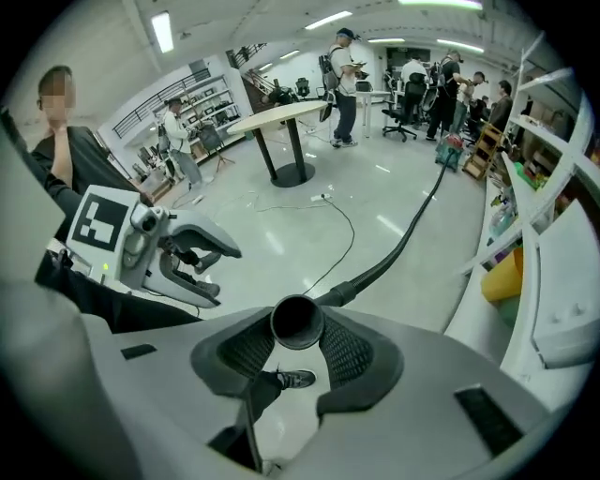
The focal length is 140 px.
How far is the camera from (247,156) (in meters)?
2.542

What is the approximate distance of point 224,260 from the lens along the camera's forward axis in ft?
3.876

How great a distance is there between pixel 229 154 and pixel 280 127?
1649mm

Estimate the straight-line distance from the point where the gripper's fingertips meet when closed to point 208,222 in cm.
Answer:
15.8

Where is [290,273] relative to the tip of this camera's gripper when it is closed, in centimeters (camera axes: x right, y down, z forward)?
(-3.7, 19.9, 88.9)

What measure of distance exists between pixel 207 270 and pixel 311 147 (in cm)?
230.7

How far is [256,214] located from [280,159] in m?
1.189

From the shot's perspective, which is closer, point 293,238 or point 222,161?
point 293,238

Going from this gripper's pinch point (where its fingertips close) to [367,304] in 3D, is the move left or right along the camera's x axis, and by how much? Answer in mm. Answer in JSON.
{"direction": "right", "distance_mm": 445}

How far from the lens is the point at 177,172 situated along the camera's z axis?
2.744 m

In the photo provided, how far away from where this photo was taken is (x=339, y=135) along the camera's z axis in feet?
6.408

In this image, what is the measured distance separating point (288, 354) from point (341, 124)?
9.131 feet

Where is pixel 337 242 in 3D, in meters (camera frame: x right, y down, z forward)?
(0.309, 0.033, 1.058)

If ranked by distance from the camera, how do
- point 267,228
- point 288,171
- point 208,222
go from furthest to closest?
point 288,171
point 267,228
point 208,222

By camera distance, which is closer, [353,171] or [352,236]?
[352,236]

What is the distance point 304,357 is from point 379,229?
103.9cm

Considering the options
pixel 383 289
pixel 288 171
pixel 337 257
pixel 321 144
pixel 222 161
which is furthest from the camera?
pixel 222 161

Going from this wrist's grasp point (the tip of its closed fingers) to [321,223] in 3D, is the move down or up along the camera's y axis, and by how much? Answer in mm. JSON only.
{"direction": "up", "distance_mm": 175}

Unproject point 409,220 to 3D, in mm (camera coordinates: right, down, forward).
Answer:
(957, -146, 1019)

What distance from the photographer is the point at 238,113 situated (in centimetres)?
304.6

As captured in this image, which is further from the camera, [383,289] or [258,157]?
[258,157]

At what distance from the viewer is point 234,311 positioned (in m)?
0.903

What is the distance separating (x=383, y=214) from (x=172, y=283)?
1.356 meters

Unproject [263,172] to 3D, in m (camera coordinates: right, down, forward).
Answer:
(-0.469, -0.943, 1.932)

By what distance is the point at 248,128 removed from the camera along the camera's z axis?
34.85 inches

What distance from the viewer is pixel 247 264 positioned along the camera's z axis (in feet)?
3.626

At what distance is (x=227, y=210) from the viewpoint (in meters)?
1.596
